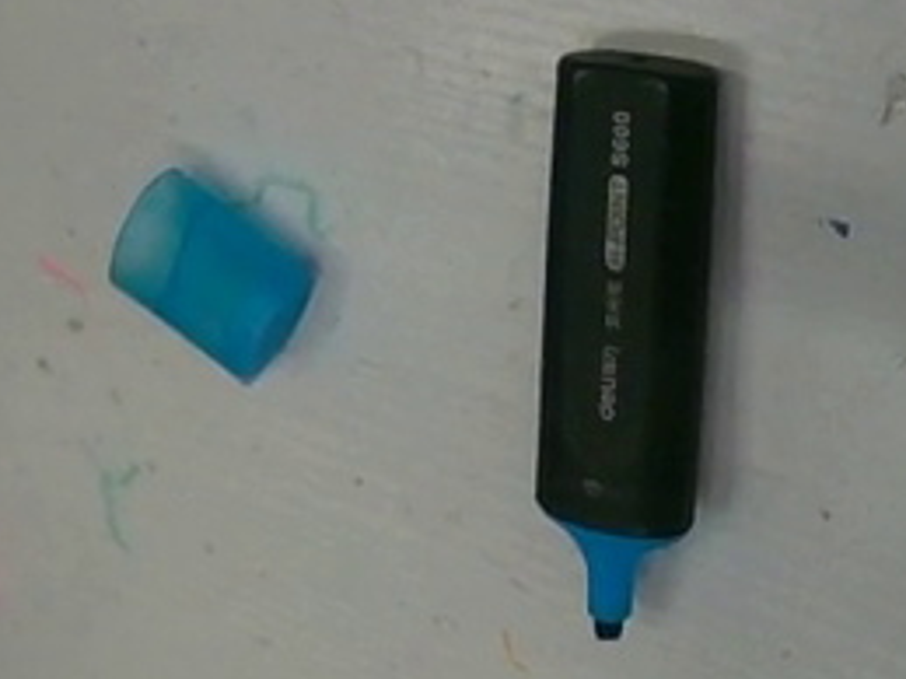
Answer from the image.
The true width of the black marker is 2.6 centimetres.
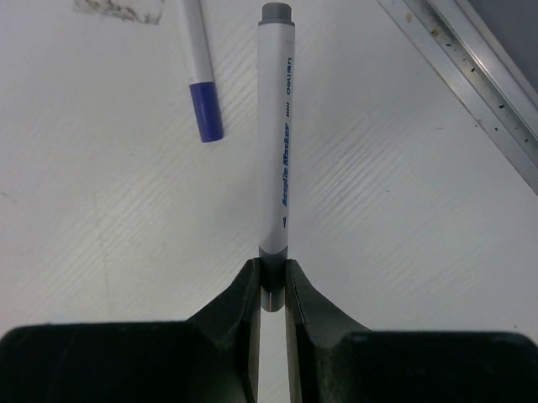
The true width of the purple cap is 1.4 centimetres.
